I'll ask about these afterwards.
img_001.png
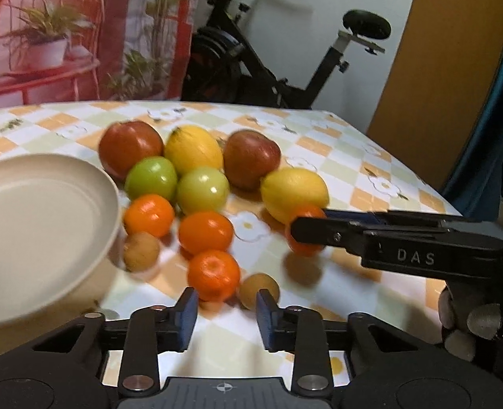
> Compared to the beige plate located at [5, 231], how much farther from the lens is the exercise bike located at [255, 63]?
around 1069 mm
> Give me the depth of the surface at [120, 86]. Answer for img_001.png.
around 1012 mm
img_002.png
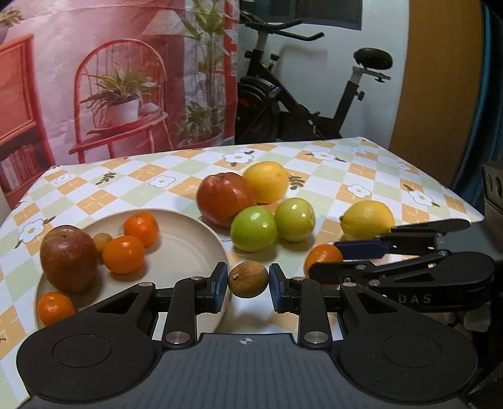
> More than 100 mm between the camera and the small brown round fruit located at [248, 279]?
yes
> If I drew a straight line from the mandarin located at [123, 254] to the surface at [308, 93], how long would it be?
around 1523 mm
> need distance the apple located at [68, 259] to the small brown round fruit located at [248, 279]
around 153 mm
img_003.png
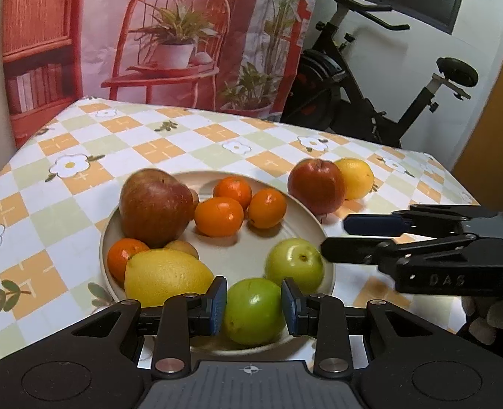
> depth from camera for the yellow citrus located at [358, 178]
around 328 mm
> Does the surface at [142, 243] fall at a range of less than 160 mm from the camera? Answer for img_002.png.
no
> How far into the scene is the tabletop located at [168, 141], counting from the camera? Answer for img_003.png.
around 386 mm
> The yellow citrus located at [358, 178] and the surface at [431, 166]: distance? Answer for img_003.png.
around 405 mm
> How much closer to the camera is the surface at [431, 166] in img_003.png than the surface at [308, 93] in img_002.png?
789 mm
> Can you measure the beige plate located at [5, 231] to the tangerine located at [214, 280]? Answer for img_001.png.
around 184 mm
